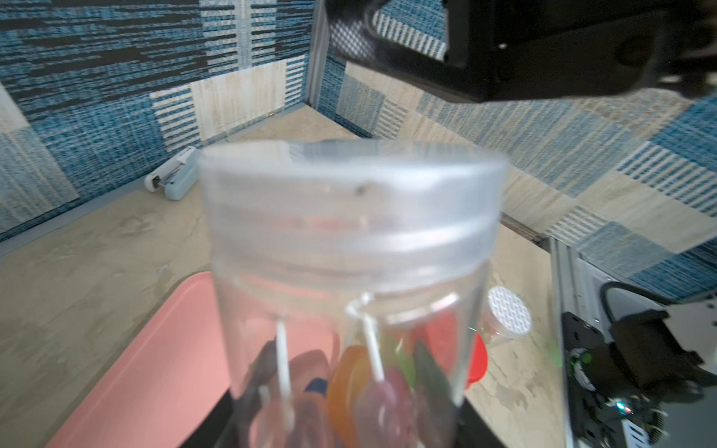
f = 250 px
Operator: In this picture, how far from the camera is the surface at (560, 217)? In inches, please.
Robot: 22.3 inches
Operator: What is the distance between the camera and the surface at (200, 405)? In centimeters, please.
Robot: 25.6 centimeters
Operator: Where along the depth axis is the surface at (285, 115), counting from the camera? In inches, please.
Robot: 24.8 inches
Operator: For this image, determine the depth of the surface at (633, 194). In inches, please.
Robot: 18.9 inches
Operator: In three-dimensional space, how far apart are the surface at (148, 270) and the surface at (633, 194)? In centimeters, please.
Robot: 82.8 centimeters
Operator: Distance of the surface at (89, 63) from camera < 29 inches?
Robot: Yes
